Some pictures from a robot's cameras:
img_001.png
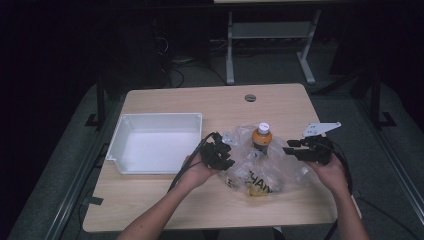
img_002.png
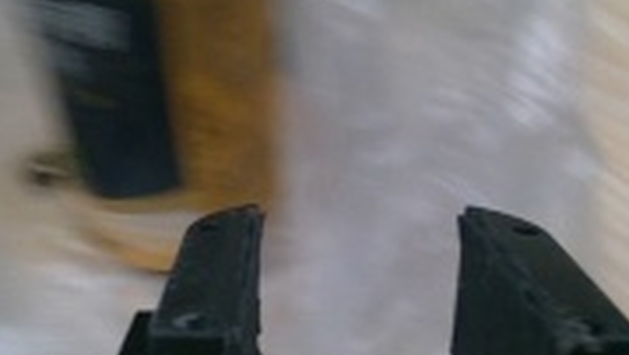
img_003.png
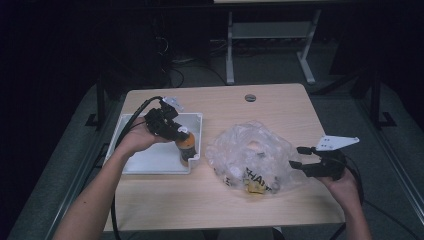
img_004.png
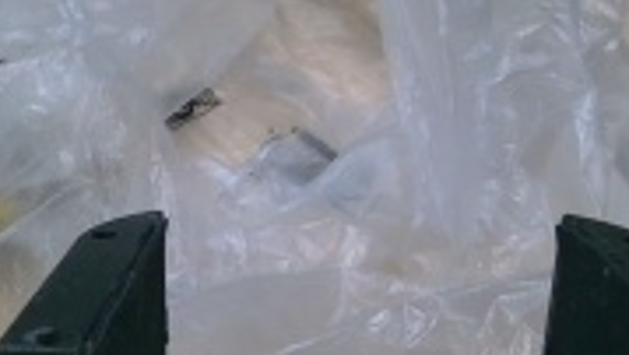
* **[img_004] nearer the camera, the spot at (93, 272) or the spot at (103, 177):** the spot at (93, 272)
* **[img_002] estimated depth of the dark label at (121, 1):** 4.8 inches
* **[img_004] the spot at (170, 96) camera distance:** 8.9 inches
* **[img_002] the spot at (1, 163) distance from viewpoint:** 7.8 inches
